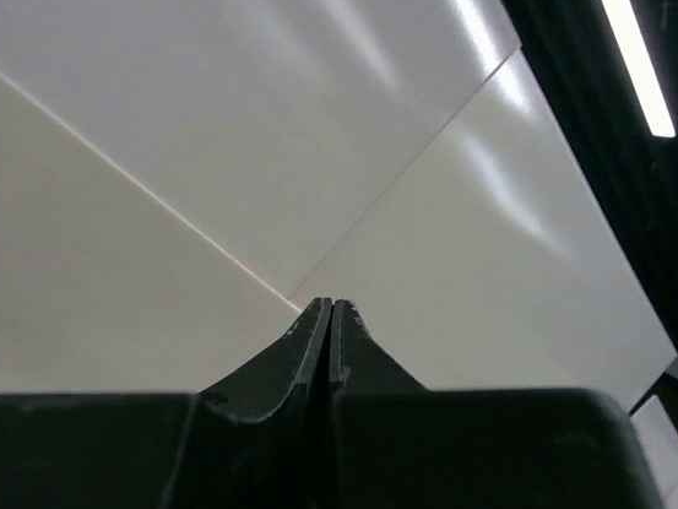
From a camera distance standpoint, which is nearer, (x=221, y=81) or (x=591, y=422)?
(x=591, y=422)

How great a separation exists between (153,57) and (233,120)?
13.6 cm

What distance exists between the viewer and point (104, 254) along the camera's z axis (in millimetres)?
688

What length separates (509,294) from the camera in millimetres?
1122

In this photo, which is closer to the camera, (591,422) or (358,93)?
(591,422)

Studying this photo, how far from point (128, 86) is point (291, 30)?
0.253 metres

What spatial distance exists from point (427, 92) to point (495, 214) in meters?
0.320

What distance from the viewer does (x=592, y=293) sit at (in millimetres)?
1281

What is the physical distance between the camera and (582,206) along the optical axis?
1.163 metres

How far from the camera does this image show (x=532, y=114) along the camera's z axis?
99.8 centimetres

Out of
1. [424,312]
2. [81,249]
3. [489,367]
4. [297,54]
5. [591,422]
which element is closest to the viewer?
[591,422]

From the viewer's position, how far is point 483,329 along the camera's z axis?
111.0 cm

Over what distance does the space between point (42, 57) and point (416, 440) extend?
0.730 m

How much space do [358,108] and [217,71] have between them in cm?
24.1

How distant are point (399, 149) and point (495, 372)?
63.5cm

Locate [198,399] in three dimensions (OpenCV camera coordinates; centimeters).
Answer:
(-1.0, 1.0, 3.4)

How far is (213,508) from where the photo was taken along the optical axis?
3.8 cm

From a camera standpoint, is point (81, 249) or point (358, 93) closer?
point (81, 249)

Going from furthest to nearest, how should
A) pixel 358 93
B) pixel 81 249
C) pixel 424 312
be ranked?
pixel 424 312 > pixel 358 93 > pixel 81 249

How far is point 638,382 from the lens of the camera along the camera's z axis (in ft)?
5.038

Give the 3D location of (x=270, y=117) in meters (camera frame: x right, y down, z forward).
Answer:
(-0.107, -0.215, 0.751)

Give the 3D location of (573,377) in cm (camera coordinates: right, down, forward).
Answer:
(67.0, 35.1, 134.5)

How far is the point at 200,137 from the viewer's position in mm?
713
